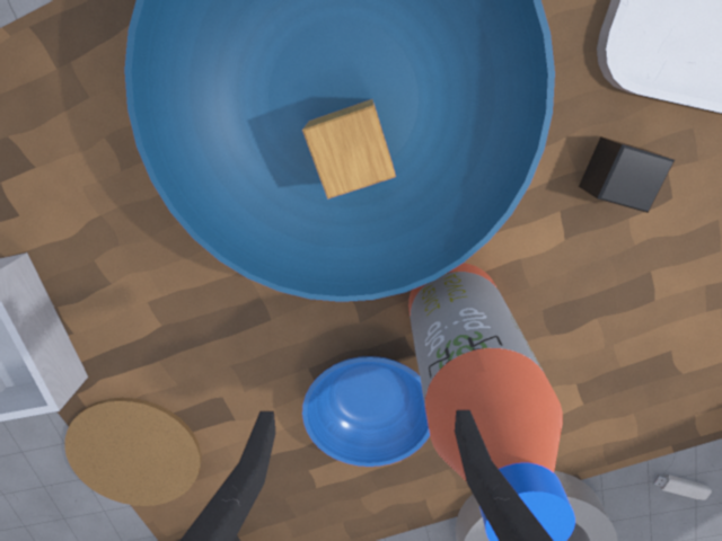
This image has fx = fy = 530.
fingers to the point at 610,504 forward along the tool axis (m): 0.16
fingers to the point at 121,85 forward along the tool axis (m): 0.16
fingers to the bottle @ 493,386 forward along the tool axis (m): 0.04
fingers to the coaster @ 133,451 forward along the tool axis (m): 0.16
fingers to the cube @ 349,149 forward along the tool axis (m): 0.12
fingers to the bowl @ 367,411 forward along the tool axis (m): 0.16
